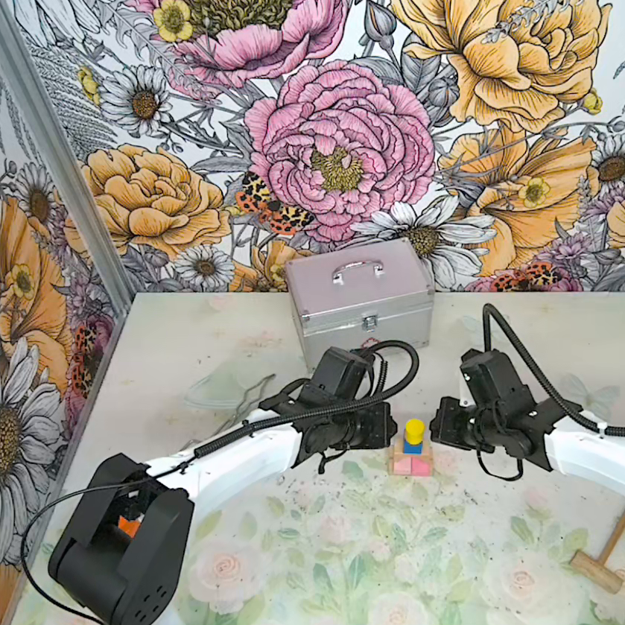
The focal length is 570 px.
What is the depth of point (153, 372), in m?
1.098
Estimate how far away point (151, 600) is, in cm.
47.0
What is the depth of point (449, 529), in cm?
90.7
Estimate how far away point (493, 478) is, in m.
0.764
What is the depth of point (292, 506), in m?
0.931
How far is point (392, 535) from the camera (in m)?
0.900
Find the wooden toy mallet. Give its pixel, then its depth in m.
(595, 570), 0.840 m
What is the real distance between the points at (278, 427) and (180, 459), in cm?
11.9
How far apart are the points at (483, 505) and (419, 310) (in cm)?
36.3
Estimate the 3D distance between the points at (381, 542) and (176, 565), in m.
0.461
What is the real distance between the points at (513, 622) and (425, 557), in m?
0.153
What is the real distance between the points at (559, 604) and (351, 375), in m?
0.476
